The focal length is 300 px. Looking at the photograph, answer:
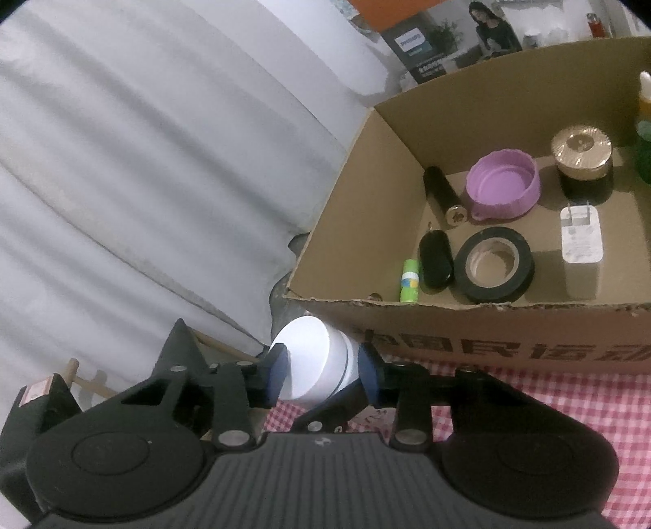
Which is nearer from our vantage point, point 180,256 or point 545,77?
point 545,77

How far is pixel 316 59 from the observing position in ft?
3.44

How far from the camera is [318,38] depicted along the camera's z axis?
1043 millimetres

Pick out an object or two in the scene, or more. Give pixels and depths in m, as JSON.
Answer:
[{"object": "cardboard box", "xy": [508, 337], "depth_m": 0.115}, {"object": "lid", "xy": [505, 183], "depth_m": 0.231}]

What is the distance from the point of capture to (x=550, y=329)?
3.61 inches

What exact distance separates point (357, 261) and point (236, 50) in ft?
4.33

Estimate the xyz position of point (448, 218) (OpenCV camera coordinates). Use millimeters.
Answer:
(113, -53, 254)

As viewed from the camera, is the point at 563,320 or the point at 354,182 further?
the point at 354,182

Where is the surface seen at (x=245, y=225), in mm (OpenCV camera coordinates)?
(-312, -211, 1190)

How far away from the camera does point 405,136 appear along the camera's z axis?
27.9cm

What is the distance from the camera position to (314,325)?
0.16 m

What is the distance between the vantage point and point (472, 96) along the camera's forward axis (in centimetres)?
20.7

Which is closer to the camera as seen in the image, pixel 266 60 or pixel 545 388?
pixel 545 388

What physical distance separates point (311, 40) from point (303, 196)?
2.374 ft

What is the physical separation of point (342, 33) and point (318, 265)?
153.9 centimetres

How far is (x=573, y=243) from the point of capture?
0.13 metres

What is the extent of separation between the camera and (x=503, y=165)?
237mm

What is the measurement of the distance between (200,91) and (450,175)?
1.09 metres
